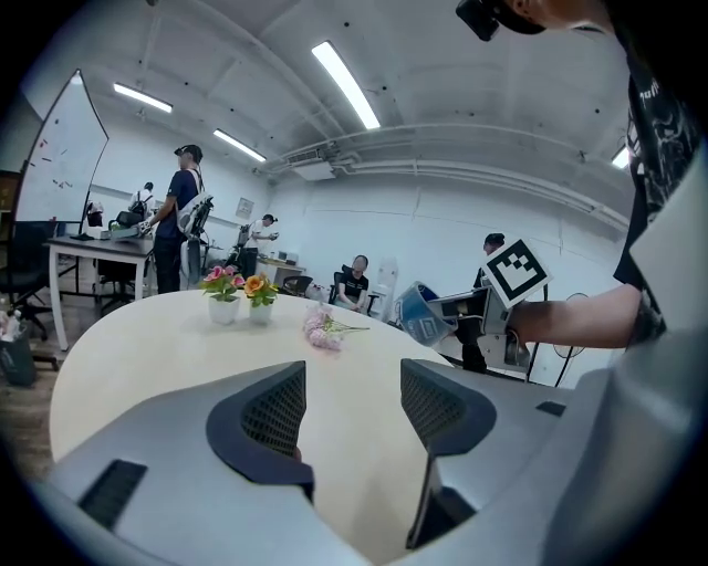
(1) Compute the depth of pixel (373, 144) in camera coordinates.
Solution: About 2.63 m.
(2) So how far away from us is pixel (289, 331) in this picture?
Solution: Somewhere near 0.48 m.
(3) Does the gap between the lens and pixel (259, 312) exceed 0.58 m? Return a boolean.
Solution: false
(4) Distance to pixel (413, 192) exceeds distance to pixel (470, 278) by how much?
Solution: Pixel (413, 192) sits 0.54 m further back.
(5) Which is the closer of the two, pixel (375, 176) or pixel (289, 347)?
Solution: Pixel (289, 347) is in front.
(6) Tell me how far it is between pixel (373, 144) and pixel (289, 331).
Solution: Estimated: 3.56 m.
